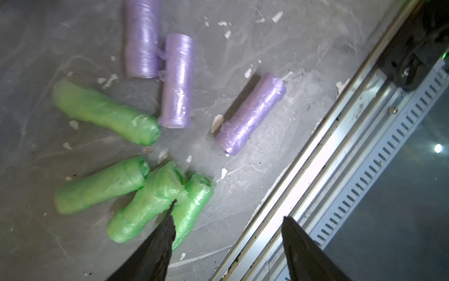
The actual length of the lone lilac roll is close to 10.4 centimeters.
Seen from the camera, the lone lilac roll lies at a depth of 19.2 centimeters.
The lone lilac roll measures 3.3 centimeters across.
